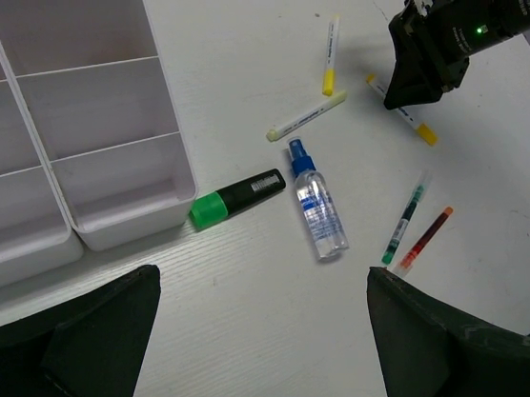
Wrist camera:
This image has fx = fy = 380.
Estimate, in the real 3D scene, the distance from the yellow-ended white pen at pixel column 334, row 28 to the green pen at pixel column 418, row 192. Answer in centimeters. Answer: Roughly 24.3 centimeters
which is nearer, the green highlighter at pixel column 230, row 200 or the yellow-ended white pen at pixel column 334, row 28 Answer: The green highlighter
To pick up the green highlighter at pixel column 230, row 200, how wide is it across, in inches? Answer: Roughly 1.1 inches
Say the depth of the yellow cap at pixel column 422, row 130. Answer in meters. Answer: Roughly 0.490 meters
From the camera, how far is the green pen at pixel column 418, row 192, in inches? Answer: Roughly 17.9 inches
